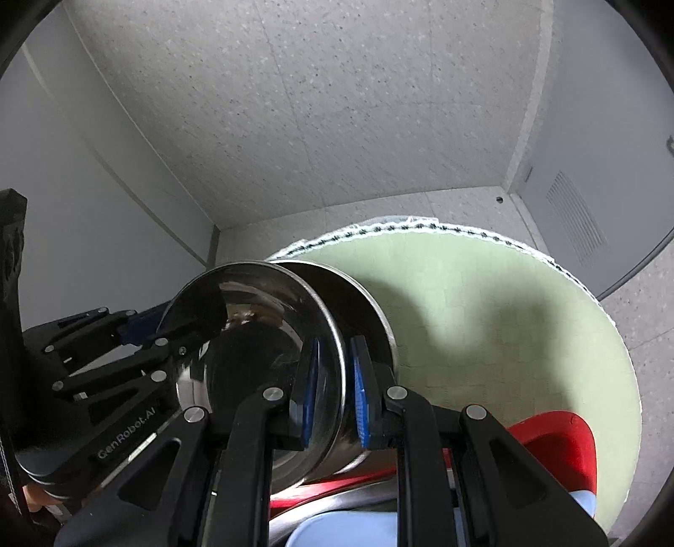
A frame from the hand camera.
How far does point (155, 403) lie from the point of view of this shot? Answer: The depth is 68 mm.
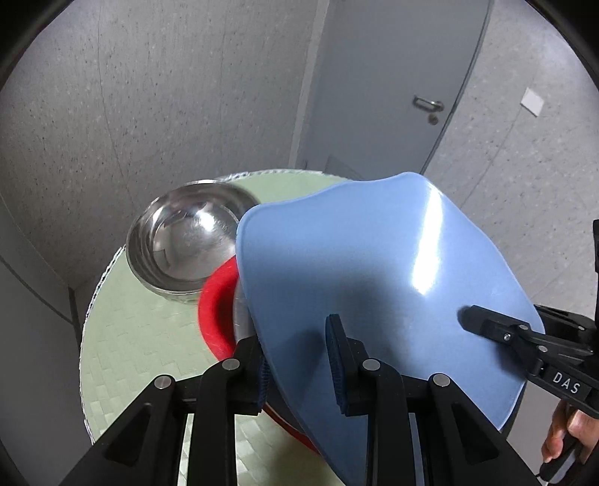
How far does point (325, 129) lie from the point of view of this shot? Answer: The depth is 1350 mm.
